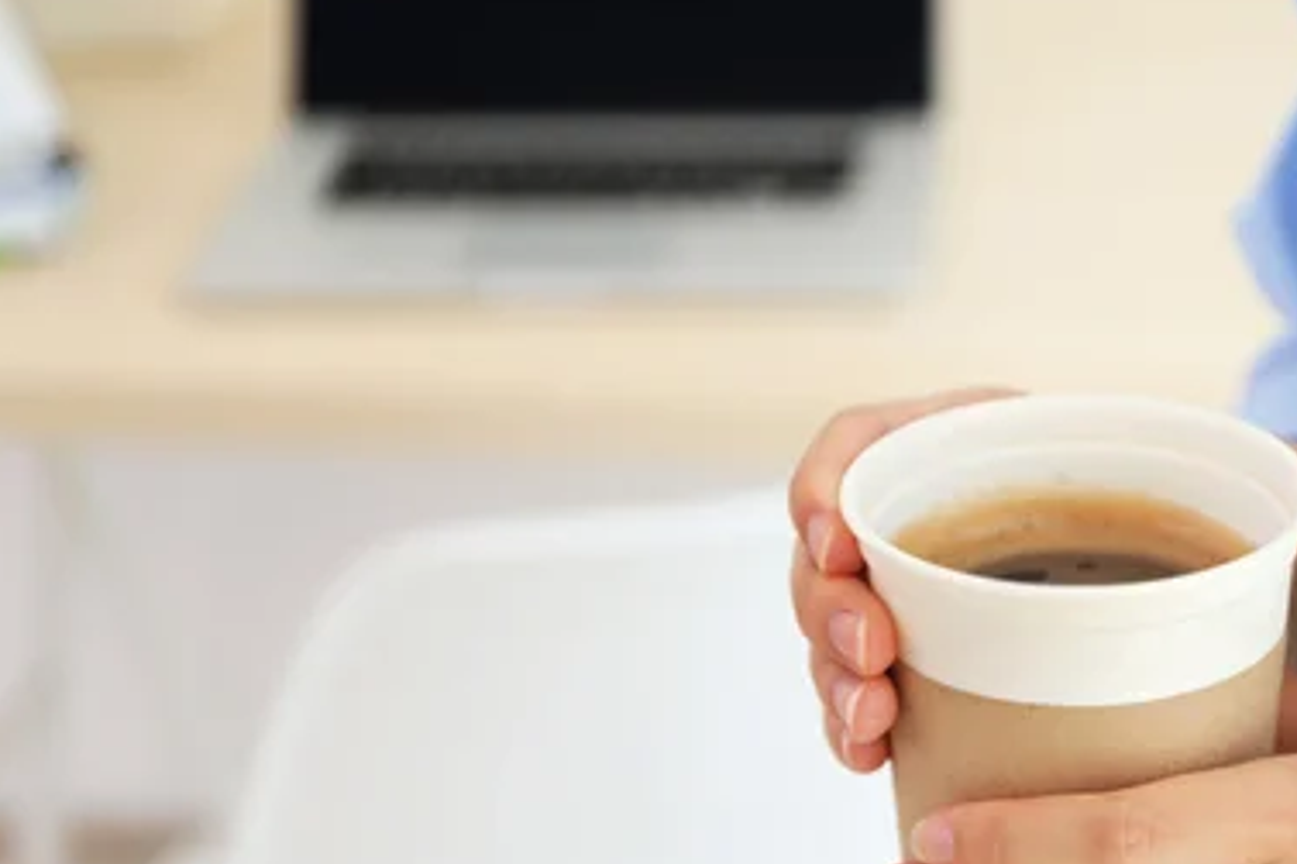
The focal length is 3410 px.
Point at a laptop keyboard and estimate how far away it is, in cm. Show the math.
Pixel: (579, 180)
Opposite edges: (331, 187), (848, 180)
Span in pixels = sqrt((848 - 331)**2 + (187 - 180)**2) = 517 px
Real span ~ 27.0 cm
Distance = focal length * real span / span in pixels = 3410 * 27.0 / 517 = 178.1 cm
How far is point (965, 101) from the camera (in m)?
1.964
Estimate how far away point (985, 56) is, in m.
2.038
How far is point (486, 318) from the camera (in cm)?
166.1
